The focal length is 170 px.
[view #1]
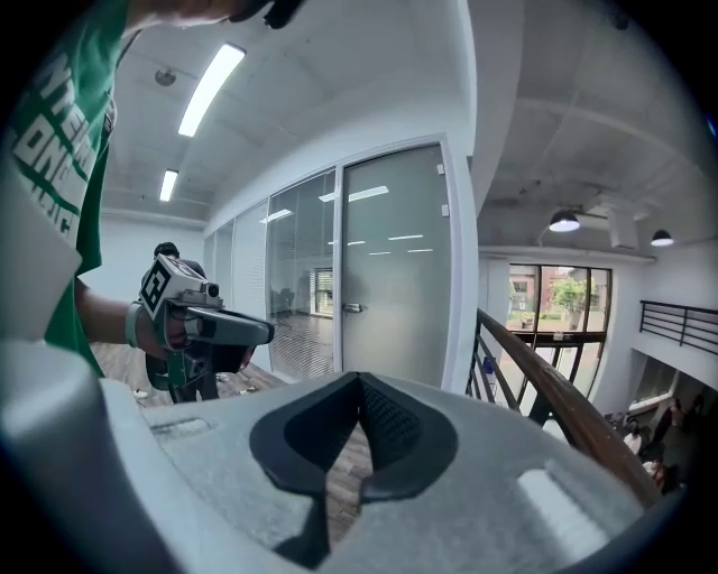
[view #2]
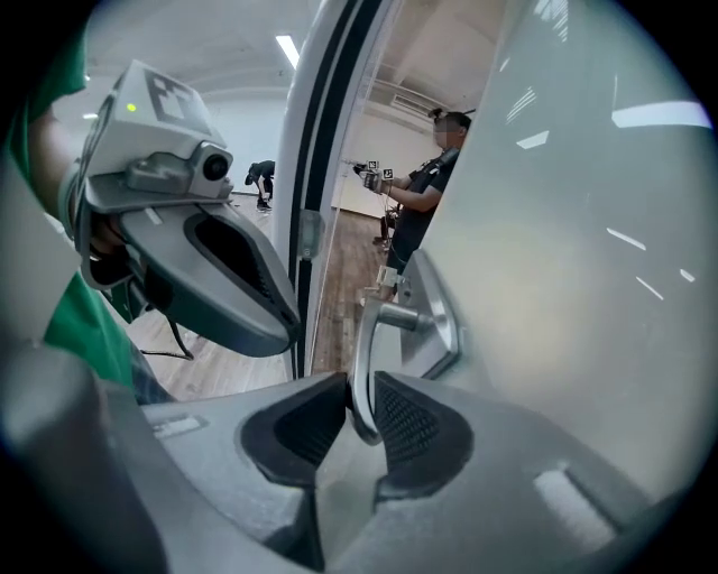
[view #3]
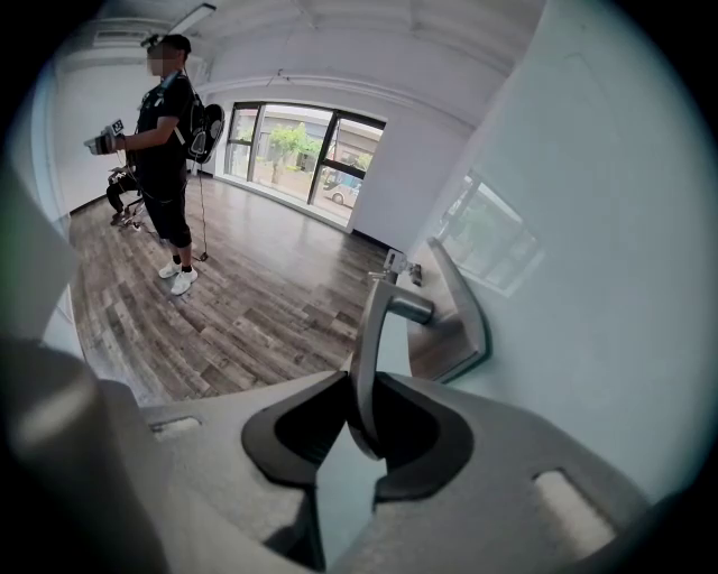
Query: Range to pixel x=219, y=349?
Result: ~85 cm
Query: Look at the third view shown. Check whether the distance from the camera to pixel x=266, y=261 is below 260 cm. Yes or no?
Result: Yes
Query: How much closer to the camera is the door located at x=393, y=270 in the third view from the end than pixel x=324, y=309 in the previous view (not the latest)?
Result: 29 cm
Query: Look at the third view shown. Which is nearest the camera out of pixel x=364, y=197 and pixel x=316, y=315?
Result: Pixel x=316, y=315
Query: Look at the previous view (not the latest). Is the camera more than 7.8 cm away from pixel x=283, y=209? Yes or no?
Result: Yes
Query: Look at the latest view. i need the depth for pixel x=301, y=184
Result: ~269 cm
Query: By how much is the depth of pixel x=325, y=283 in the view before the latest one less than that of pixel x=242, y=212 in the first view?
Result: 36 cm
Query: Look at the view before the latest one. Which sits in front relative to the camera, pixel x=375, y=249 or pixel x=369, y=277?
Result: Pixel x=369, y=277
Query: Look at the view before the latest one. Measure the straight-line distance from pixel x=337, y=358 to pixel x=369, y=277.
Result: ~119 cm
